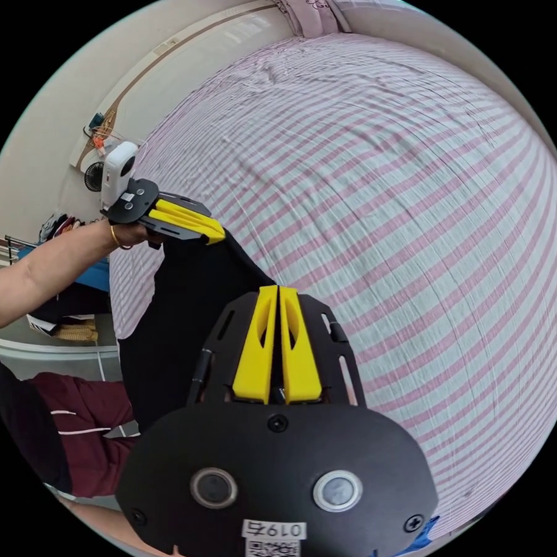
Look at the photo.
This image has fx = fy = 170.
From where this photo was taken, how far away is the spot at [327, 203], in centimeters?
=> approximately 22.6cm
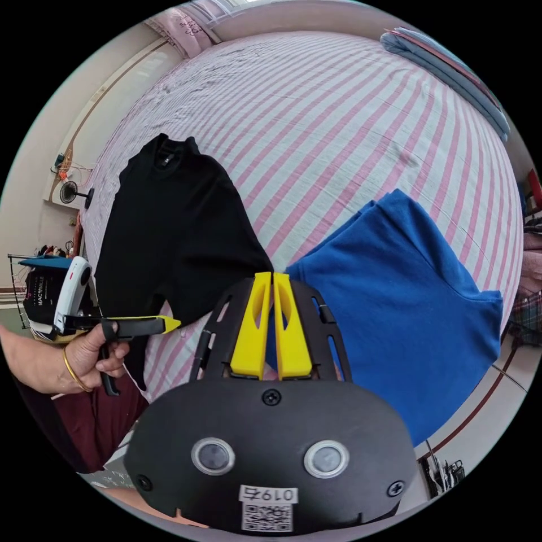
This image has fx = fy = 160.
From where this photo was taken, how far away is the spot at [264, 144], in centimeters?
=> approximately 22.4cm
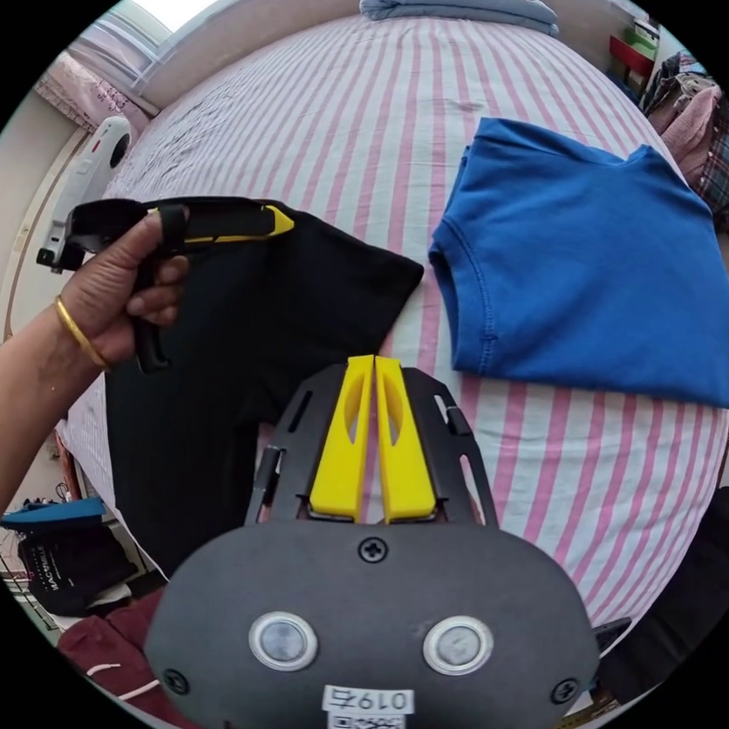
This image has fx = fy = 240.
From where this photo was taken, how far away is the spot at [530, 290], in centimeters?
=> approximately 15.6cm
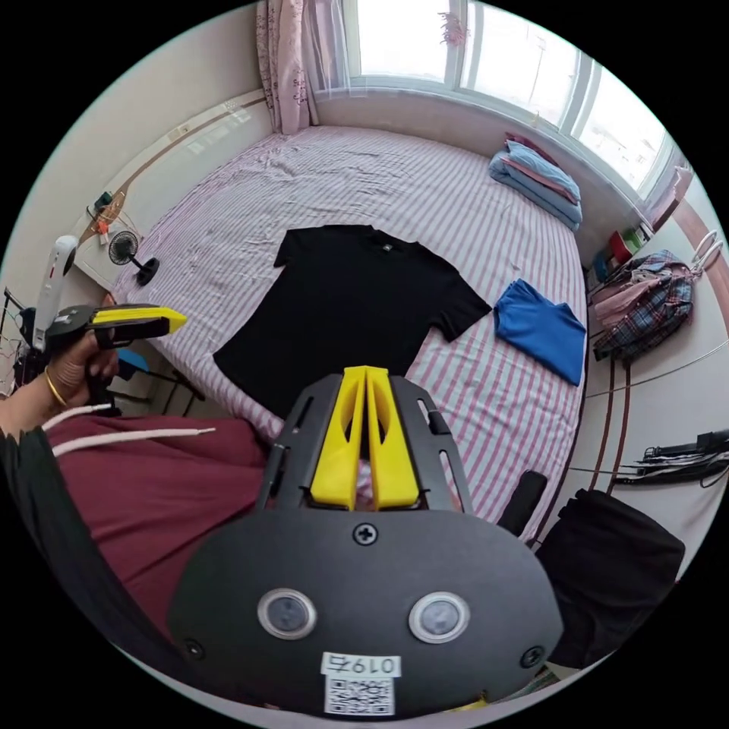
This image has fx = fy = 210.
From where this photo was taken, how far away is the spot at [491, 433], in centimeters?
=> approximately 64.9cm
